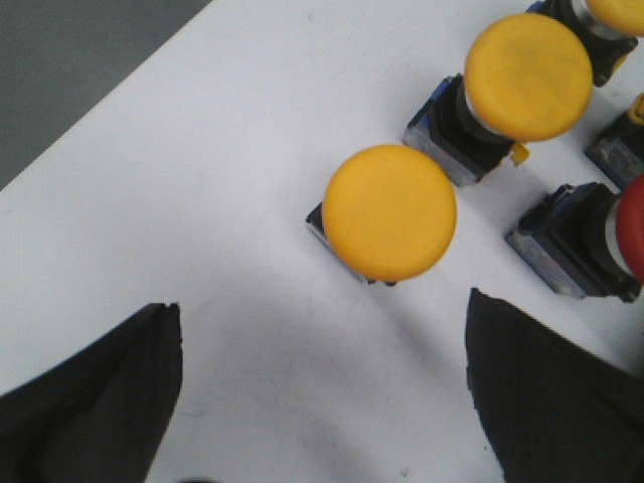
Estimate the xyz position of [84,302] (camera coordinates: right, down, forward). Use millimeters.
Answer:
(-98, 34, 204)

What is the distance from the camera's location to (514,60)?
5.74 inches

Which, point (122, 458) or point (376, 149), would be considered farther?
point (376, 149)

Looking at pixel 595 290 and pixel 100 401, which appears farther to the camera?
pixel 595 290

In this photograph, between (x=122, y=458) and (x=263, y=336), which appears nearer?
(x=122, y=458)

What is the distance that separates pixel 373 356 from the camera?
20.8 cm

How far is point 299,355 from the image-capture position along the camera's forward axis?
0.21 meters

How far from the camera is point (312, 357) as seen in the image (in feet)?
0.68

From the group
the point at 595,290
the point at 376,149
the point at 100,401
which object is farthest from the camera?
the point at 595,290

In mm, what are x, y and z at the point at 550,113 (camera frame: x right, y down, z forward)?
(66, -31, 145)

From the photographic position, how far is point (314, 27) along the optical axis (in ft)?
0.73

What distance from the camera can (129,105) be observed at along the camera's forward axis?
214 millimetres

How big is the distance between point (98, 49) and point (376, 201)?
1041 mm

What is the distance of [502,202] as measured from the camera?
21.8 centimetres

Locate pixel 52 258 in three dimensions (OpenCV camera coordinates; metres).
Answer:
(-0.111, 0.016, 0.205)

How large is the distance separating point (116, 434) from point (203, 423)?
127 mm

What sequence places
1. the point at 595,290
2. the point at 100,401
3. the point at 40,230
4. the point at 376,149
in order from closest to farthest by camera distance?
1. the point at 100,401
2. the point at 376,149
3. the point at 595,290
4. the point at 40,230

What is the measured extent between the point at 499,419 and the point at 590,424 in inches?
1.15

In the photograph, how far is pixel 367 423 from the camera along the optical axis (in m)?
0.20

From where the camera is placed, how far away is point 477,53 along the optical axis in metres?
0.15

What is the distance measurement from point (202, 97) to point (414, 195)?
119 mm

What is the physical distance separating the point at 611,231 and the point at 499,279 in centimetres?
7.0

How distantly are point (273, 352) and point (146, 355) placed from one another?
115mm
